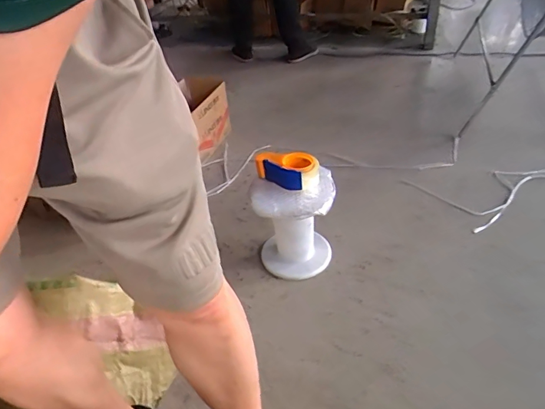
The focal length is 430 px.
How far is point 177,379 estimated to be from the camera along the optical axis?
0.952m

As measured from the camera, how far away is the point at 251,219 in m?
1.377

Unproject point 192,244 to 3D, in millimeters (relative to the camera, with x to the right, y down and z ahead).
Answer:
(-91, 46, 489)

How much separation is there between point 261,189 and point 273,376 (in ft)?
1.433

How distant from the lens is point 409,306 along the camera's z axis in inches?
42.73

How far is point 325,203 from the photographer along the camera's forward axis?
1.036 m

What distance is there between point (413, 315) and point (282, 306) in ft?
1.072

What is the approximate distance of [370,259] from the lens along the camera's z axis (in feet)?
4.025

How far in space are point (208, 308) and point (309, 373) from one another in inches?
20.83

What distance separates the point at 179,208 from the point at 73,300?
52.3 centimetres

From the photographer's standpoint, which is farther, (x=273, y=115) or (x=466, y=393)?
(x=273, y=115)

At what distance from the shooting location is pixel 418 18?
91.71 inches

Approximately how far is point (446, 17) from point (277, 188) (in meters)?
2.023

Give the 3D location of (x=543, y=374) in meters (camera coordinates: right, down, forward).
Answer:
(0.653, 0.410, 1.042)

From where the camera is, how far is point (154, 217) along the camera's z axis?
457 millimetres

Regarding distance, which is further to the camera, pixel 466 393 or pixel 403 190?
pixel 403 190

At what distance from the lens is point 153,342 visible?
0.935m

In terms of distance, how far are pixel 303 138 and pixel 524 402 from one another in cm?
136.5

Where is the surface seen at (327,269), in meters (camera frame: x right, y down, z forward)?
(0.149, 0.175, 1.175)

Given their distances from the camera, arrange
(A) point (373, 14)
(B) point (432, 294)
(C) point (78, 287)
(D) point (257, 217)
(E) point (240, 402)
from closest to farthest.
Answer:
(E) point (240, 402), (C) point (78, 287), (B) point (432, 294), (D) point (257, 217), (A) point (373, 14)

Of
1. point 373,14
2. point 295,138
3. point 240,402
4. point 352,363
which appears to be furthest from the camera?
point 373,14

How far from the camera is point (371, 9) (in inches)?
91.18

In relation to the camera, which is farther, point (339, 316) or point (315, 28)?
point (315, 28)
